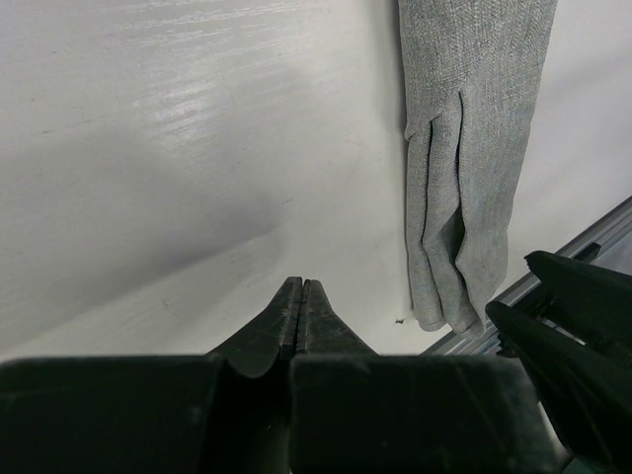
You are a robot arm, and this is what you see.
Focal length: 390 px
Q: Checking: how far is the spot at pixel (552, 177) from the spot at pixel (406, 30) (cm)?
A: 23.6 centimeters
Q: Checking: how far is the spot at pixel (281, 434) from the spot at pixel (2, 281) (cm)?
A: 10.2 centimeters
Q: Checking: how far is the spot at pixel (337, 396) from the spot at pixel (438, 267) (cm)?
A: 23.1 centimeters
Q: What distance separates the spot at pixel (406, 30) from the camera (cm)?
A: 15.0 centimeters
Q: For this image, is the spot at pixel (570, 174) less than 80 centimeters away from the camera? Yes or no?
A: Yes
